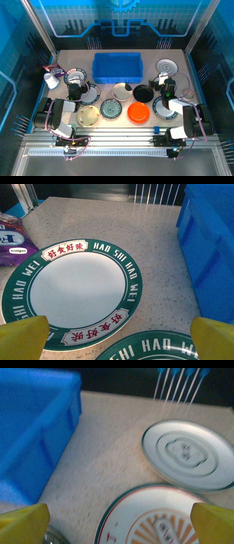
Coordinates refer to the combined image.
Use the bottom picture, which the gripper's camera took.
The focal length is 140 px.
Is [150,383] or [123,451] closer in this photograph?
[123,451]

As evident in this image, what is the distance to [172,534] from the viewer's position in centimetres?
18.5

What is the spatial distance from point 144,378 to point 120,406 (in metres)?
0.104

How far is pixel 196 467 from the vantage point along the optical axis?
264 mm

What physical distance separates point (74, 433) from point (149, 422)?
179 mm

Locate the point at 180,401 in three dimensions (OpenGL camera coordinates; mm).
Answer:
(189, 169, -425)

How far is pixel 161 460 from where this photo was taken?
26.9cm

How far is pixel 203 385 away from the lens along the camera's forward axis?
389mm

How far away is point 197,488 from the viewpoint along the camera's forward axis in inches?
8.58

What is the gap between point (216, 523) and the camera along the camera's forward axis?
70 mm

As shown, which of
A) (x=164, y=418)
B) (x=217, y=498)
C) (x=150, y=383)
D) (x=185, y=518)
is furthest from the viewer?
(x=150, y=383)

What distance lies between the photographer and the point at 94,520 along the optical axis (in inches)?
7.54

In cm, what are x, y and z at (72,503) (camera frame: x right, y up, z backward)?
(-6.4, -6.6, -20.6)

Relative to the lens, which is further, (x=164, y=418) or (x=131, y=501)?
(x=164, y=418)

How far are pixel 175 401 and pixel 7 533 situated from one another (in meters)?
0.474

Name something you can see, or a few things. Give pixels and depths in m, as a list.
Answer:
- bin (33, 434): 0.155 m
- orange-patterned plate (154, 518): 0.197 m
- white plate (187, 454): 0.285 m

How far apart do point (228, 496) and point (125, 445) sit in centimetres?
19.5

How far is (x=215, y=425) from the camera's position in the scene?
1.179 feet
